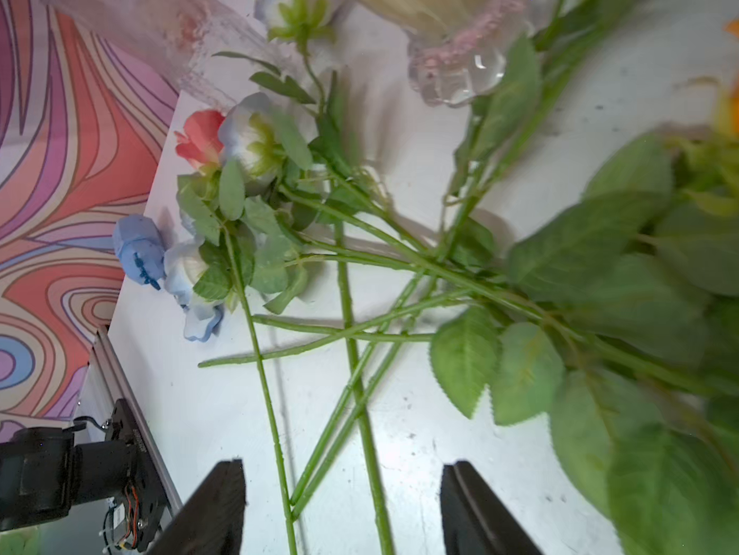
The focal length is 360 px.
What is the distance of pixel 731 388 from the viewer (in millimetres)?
133

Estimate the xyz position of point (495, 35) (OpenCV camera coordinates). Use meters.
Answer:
(0.075, -0.136, 0.220)

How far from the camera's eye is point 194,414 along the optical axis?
383 mm

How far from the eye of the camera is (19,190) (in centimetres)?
51.5

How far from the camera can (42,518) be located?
34.8cm

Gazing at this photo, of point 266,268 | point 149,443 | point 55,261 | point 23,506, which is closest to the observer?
point 266,268

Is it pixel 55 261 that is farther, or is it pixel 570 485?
pixel 55 261

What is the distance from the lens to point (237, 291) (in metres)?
0.345

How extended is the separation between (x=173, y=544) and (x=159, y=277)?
497 mm

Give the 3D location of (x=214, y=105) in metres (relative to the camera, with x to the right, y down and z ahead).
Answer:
(-0.158, -0.162, 0.351)

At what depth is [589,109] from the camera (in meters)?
0.196

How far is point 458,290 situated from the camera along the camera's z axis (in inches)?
7.91

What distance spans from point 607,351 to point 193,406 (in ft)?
1.289

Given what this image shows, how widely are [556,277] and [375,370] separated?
0.429 feet

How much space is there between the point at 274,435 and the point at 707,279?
0.918 ft

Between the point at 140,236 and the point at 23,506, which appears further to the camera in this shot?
the point at 140,236

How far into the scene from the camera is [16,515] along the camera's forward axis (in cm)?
33.2
